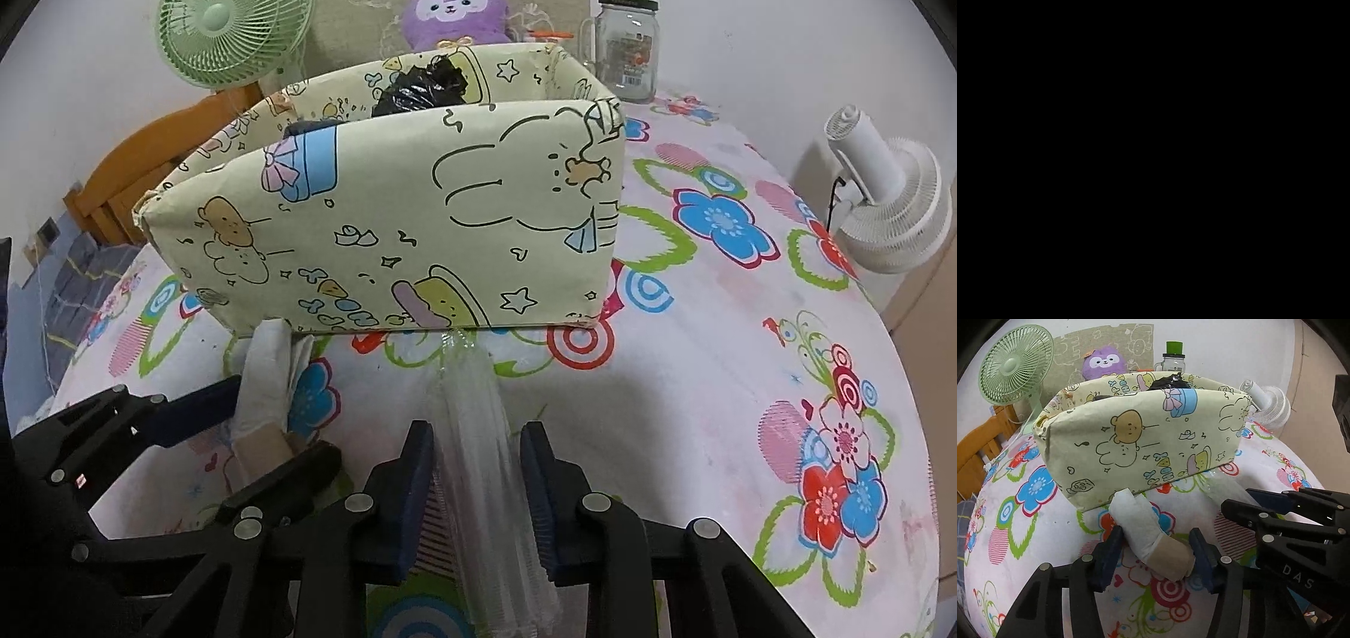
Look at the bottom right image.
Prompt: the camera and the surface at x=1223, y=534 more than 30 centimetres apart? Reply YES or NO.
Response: NO

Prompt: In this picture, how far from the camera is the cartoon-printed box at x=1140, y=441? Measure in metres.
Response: It's 0.101 metres away.

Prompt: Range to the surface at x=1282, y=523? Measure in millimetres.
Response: It's roughly 67 millimetres from the lens.

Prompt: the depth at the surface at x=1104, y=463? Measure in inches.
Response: Maybe 4.0 inches.

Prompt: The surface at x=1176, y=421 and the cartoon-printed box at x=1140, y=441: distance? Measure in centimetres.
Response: It's about 2.9 centimetres.

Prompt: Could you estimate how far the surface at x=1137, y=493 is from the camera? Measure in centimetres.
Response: It's about 14.9 centimetres away.

